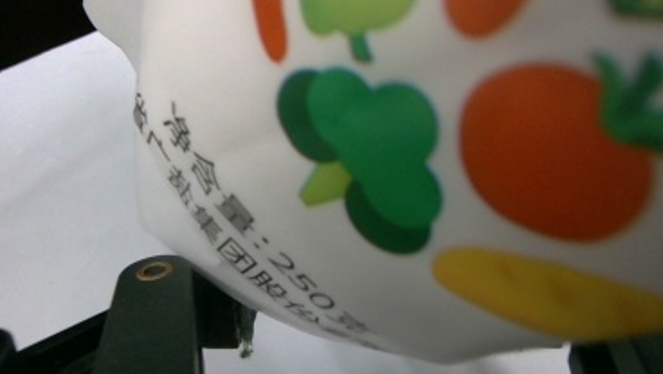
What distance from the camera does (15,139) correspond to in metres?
0.238

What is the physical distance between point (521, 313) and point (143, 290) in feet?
0.215

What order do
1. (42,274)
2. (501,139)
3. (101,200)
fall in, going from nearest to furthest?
1. (501,139)
2. (42,274)
3. (101,200)

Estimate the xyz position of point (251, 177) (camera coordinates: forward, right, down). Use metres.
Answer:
(0.057, -0.012, -0.001)

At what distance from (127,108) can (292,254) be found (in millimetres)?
221

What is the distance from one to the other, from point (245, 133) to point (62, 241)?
0.546ft

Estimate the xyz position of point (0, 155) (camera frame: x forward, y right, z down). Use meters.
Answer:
(0.230, -0.194, -0.019)

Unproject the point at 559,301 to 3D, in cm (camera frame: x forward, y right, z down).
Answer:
(4.7, 2.7, 1.4)

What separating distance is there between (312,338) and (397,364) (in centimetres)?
2.8

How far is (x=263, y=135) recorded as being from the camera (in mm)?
54

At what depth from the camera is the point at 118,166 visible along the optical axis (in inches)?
8.03

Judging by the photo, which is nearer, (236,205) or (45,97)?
(236,205)

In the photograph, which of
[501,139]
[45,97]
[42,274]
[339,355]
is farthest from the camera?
[45,97]

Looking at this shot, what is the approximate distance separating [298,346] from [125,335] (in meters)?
0.074

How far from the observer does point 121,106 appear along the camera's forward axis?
24.0 centimetres

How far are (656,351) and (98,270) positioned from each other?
0.179 m

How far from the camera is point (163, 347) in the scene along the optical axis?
6.2 cm

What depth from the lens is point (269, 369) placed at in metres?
0.126

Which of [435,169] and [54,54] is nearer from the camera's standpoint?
[435,169]

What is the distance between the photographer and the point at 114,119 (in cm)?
23.3

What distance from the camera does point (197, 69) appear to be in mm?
55

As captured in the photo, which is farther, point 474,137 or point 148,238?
point 148,238

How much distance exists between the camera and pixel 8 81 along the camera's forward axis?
0.949 ft
